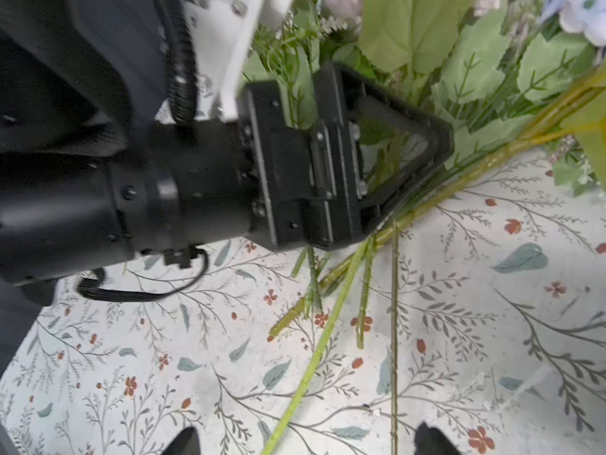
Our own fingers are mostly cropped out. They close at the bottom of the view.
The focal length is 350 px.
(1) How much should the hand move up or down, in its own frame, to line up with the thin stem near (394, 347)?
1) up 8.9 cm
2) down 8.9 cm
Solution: 2)
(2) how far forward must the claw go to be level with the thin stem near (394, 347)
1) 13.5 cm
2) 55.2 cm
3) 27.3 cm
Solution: 1)
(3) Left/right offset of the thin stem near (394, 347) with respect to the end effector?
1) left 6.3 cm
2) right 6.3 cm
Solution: 2)
